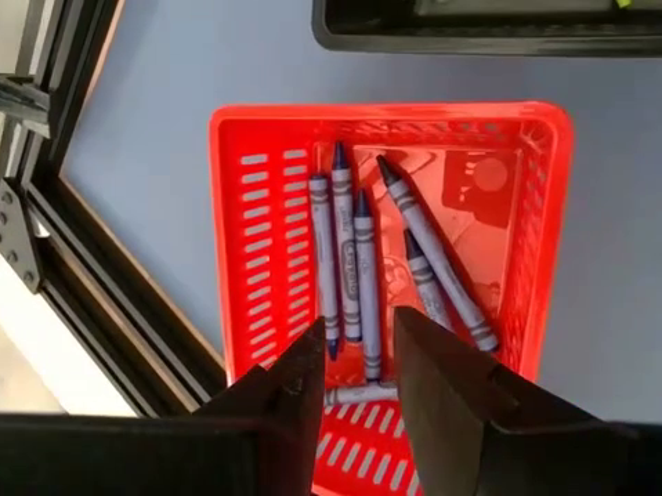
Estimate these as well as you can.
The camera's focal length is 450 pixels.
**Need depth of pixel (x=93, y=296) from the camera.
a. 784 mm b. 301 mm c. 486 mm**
b

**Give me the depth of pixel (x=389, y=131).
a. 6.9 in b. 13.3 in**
a

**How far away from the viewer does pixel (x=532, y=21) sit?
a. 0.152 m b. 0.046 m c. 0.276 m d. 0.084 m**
a

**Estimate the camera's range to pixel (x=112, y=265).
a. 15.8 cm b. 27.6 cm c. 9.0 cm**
b

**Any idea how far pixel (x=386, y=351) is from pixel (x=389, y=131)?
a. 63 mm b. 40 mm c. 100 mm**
c

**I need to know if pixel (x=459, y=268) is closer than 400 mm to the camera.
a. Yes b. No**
a

